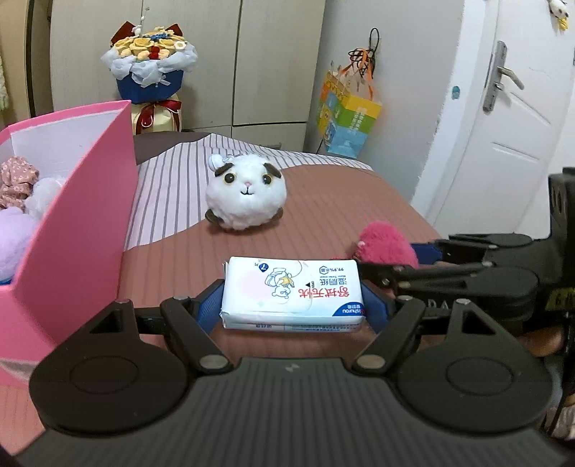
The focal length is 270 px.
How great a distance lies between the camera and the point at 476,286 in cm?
11.0

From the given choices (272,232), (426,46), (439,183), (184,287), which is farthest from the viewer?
(439,183)

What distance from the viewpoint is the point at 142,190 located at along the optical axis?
0.29 metres

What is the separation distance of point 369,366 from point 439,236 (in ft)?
1.02

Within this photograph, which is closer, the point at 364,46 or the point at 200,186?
the point at 200,186

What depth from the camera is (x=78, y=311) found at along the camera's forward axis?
0.333 feet

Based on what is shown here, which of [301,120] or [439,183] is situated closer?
[439,183]

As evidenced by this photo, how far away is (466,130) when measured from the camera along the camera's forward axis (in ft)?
1.88

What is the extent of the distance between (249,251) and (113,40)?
29.64 inches

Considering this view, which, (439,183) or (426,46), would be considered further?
(439,183)

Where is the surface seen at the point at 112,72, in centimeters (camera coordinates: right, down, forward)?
(-44.3, -37.2, 48.2)

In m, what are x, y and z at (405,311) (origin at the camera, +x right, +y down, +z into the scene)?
(0.040, 0.031, 0.083)

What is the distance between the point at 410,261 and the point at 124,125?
306mm

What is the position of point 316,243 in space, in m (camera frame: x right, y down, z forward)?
(0.026, 0.021, 0.266)

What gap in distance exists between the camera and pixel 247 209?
0.741 ft

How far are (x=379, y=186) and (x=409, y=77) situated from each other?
1.381ft

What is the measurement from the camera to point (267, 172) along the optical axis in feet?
0.76

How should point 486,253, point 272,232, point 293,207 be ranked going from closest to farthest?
point 486,253, point 272,232, point 293,207

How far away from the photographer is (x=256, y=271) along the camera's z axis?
14.8 centimetres

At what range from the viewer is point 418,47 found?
53.4 centimetres

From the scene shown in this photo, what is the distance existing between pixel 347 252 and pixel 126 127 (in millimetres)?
269

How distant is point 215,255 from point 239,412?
0.648 feet

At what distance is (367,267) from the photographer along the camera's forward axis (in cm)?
17.8
